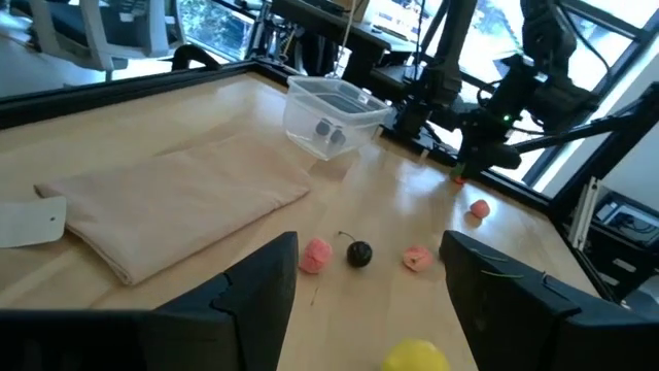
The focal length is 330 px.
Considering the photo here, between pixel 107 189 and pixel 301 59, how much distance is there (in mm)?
2687

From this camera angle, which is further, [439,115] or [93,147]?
[439,115]

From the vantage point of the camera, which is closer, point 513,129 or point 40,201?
point 40,201

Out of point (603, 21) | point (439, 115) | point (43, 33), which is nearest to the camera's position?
point (439, 115)

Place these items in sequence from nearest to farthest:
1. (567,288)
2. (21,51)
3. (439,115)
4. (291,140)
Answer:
(567,288), (291,140), (439,115), (21,51)

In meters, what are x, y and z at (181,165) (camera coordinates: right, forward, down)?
(-0.149, 0.328, -0.023)

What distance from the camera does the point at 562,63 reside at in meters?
0.501

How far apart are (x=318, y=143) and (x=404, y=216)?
0.532 ft

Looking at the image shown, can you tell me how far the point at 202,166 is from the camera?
1.115 feet

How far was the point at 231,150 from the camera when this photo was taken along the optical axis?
387 mm

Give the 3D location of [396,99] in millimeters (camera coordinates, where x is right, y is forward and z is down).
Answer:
(188, 974, -260)

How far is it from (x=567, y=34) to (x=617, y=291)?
1.784 ft

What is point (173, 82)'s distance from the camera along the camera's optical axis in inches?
19.98

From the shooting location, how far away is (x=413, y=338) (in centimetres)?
28.2

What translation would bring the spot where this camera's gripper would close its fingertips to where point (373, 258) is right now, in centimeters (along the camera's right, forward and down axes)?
(3.3, 24.3, 5.4)

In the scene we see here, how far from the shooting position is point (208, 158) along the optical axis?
35.5 cm

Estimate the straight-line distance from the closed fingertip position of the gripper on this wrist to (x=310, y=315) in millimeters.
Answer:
172

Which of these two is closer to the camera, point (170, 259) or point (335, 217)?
point (170, 259)

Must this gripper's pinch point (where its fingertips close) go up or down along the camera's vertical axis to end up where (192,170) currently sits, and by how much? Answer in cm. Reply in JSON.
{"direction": "up", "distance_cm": 3.7}

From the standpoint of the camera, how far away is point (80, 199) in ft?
0.806

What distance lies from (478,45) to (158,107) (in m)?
3.227

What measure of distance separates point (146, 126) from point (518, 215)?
0.641 m

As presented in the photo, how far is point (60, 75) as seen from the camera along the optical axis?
1.980m

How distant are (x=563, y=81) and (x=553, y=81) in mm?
14

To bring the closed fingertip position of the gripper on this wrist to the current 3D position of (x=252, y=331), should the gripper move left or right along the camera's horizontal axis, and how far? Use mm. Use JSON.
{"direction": "left", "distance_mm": 27}

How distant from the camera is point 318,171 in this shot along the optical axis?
0.469 metres

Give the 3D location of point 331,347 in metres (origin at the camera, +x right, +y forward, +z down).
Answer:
(-0.001, 0.243, 0.117)
